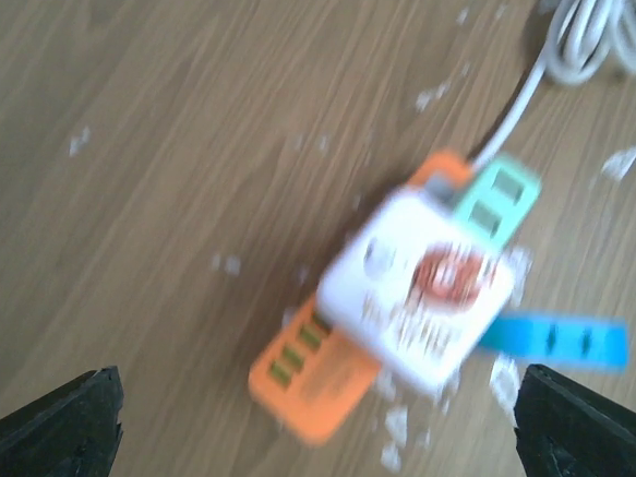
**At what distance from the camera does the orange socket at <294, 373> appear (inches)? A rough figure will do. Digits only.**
8

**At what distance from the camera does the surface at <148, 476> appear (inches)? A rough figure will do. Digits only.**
9

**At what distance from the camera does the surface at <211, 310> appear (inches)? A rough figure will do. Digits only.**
9

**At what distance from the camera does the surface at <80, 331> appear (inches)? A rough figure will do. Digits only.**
9

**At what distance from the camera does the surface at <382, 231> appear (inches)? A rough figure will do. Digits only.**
6

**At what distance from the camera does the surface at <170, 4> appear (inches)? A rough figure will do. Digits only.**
11

